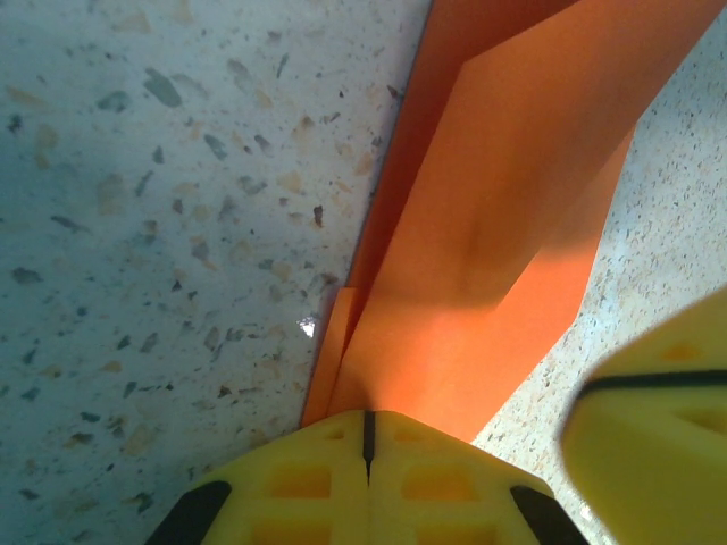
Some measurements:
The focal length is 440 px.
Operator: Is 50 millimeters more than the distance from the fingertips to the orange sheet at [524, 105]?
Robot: no
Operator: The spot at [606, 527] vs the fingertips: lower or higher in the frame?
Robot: lower
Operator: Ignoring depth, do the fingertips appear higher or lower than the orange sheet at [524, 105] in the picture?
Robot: lower
